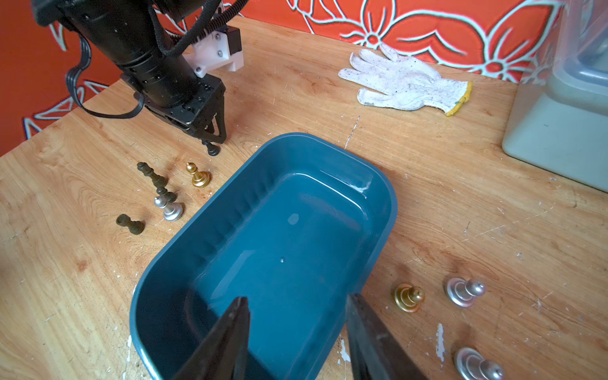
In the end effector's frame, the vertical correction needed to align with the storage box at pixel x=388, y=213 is 1.0 in down.
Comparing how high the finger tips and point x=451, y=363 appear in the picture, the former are higher.
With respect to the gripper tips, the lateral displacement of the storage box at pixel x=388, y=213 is 3.4 in to the right.
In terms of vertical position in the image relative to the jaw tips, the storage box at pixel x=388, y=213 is further up.
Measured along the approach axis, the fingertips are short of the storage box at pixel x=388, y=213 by 4.3 in.
